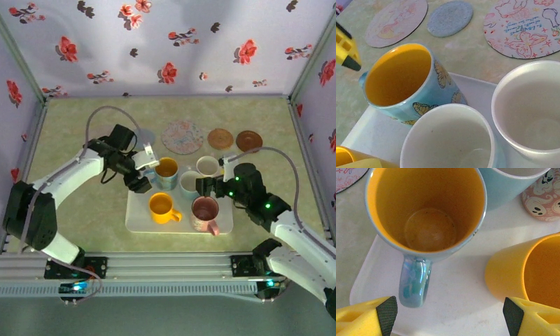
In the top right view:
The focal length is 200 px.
The large floral coaster at (534, 20) sits 0.347 metres from the camera.
Centering the claw on the large floral coaster at (534, 20) means moving it 0.099 metres right and 0.036 metres up.
